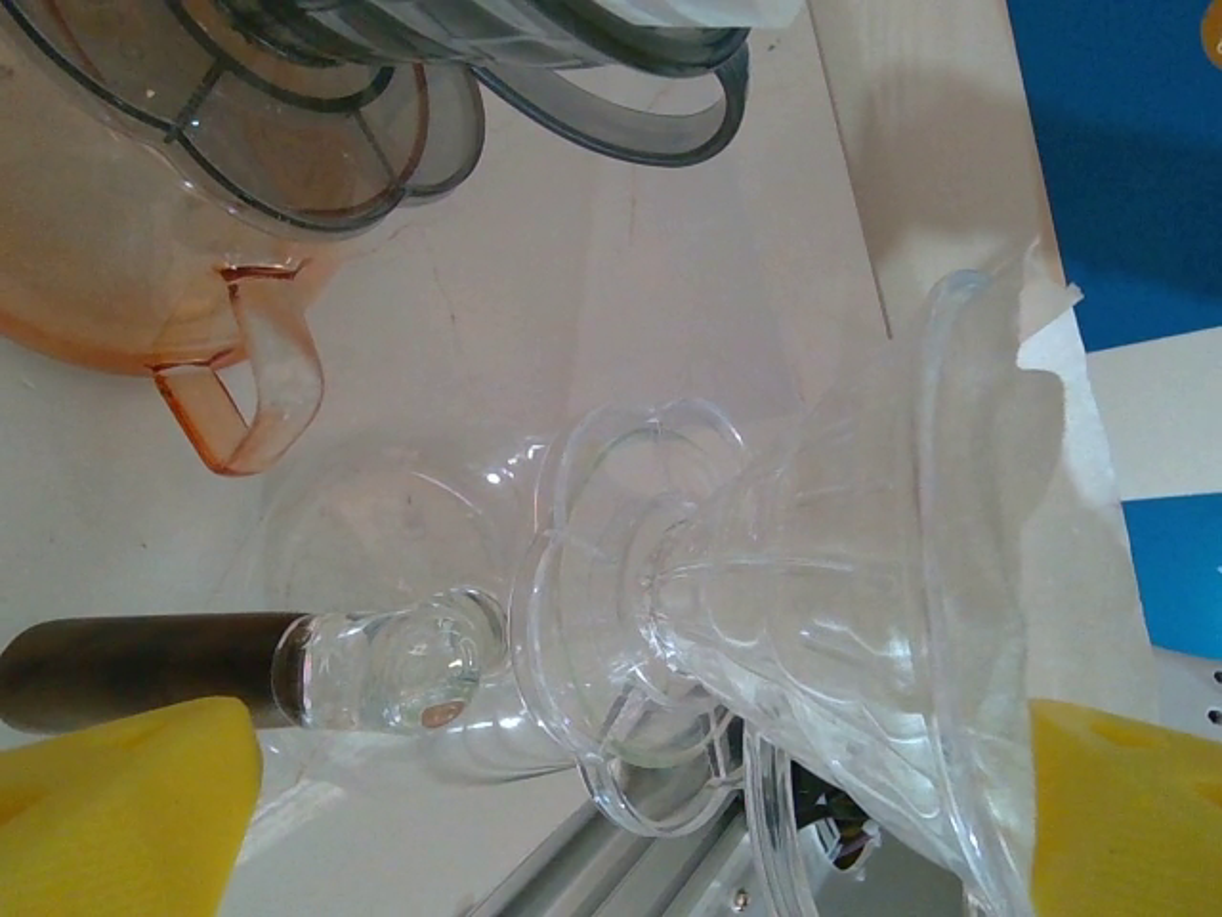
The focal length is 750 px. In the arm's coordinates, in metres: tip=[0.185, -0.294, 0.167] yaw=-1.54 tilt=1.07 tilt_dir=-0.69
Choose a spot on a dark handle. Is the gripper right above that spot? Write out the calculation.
Dark handle: pixel (79, 673)
Going straight down, the gripper lands at: (378, 719)
Gap right in the picture: about -0.033 m
Gap up in the picture: about 0.008 m
Picture right, in the arm's axes = (cos(yaw), sin(yaw)) = (cos(-1.54), sin(-1.54)) = (0.031, -1.000)
Picture up, in the arm's axes = (-sin(yaw), cos(yaw)) = (1.000, 0.031)
Move = gap right * picture right + gap up * picture up = -0.033 * (0.031, -1.000) + 0.008 * (1.000, 0.031) = (0.007, 0.033) m
Target = tip + move = (0.185, -0.294) + (0.007, 0.033) = (0.192, -0.261) m
Length of the move = sqrt(0.007^2 + 0.033^2) = 0.034 m
Lined up (within 0.02 m)? 0.034 >= 0.02, so no
